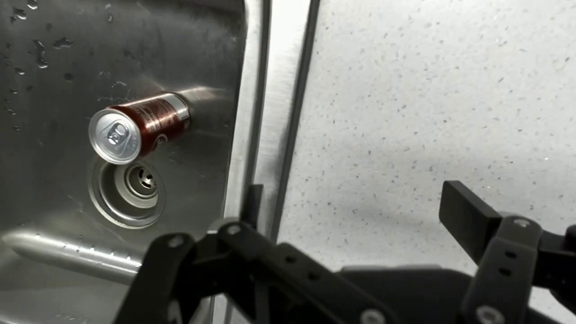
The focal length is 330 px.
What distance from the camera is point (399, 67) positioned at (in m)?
0.230

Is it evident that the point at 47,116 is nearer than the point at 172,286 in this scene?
No

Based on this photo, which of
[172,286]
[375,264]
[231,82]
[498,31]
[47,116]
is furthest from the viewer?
[47,116]

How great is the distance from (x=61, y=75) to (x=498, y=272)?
0.479 m

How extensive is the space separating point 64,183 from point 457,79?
19.28 inches

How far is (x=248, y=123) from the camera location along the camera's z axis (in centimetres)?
25.0

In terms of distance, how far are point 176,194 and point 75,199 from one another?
0.148 meters

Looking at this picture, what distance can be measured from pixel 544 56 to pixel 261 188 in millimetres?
211

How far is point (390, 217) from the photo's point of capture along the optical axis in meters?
0.262

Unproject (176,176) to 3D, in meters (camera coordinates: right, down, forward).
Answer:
(-0.149, 0.018, 0.432)

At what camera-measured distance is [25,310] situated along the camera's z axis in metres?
0.415

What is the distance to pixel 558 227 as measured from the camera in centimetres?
24.7

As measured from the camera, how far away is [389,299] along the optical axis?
0.086 metres

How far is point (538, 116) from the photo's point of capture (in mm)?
227

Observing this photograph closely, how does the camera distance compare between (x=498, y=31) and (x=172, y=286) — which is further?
(x=498, y=31)

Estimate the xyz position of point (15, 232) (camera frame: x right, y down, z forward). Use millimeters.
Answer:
(-383, 99, 463)

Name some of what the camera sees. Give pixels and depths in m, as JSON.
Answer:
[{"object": "can", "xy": [155, 118], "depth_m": 0.325}, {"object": "basin", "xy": [198, 180], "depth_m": 0.426}]

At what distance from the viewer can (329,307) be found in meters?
0.073
